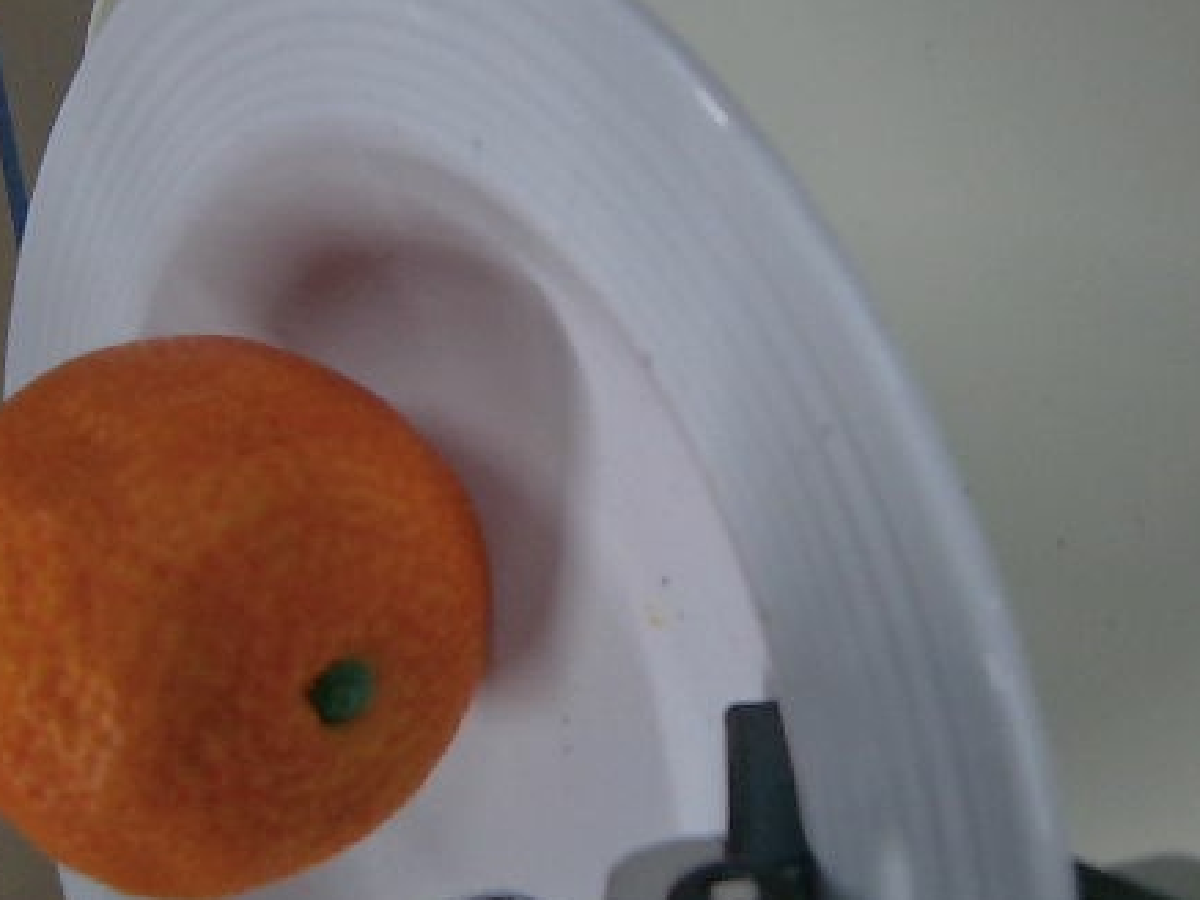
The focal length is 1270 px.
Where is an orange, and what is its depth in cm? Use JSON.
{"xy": [201, 596], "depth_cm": 14.1}
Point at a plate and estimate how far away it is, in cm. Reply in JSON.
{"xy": [366, 133], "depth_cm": 14.2}
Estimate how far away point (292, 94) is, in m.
0.15
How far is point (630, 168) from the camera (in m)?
0.12
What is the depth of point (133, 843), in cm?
14.4
